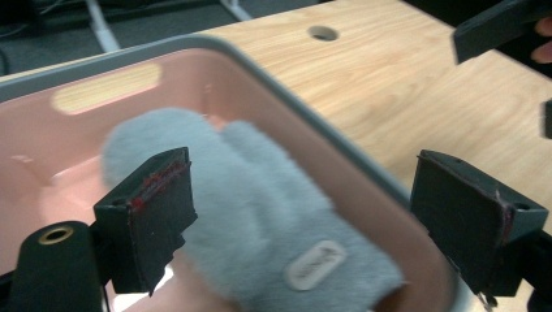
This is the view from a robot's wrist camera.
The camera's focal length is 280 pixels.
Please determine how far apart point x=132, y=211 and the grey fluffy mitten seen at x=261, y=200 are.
12.3 centimetres

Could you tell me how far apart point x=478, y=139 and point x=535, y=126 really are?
10.0 centimetres

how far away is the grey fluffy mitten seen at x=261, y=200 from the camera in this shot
18.2 centimetres

